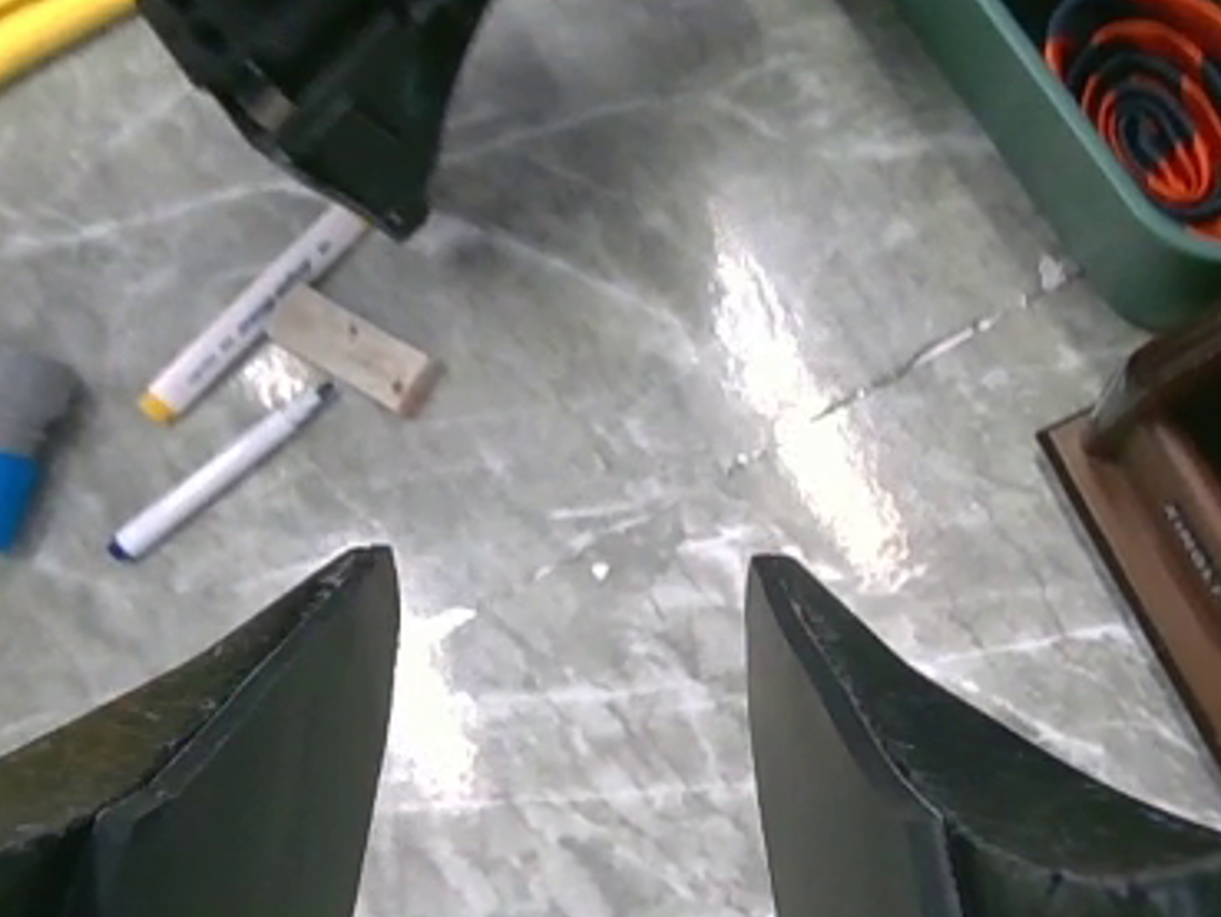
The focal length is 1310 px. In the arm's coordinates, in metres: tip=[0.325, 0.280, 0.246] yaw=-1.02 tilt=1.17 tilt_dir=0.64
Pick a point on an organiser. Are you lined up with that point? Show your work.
Organiser: pixel (1176, 587)
Going straight down, the gripper lands at: (759, 717)
Offset right in the picture: about 0.111 m
Offset up in the picture: about 0.032 m
Picture right, in the arm's axes = (cos(yaw), sin(yaw)) = (cos(-1.02), sin(-1.02)) = (0.523, -0.852)
Picture up, in the arm's axes = (-sin(yaw), cos(yaw)) = (0.852, 0.523)
Move = offset right * picture right + offset up * picture up = 0.111 * (0.523, -0.852) + 0.032 * (0.852, 0.523) = (0.085, -0.078) m
Goal = tip + move = (0.325, 0.280) + (0.085, -0.078) = (0.410, 0.202) m
Length of the move = sqrt(0.085^2 + (-0.078)^2) = 0.115 m
Lined up (within 0.02 m)? 0.115 >= 0.02, so no
